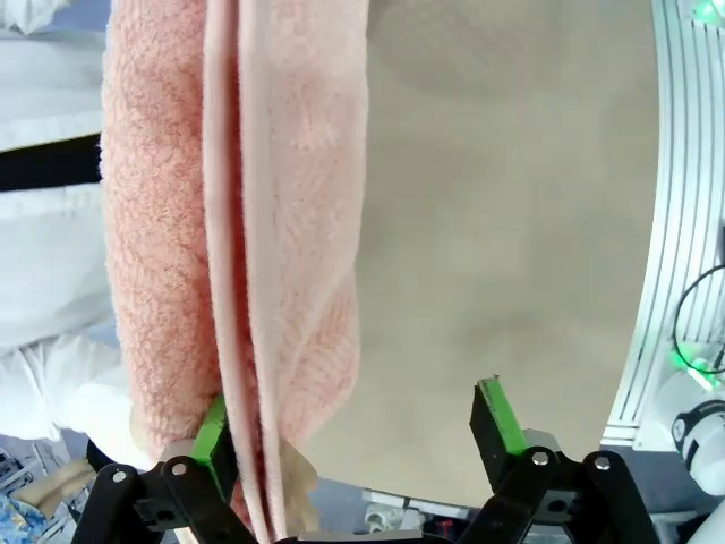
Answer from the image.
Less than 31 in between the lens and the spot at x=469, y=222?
yes
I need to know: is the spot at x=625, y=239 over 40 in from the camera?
no
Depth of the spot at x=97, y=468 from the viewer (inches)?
It's about 86.4 in away.
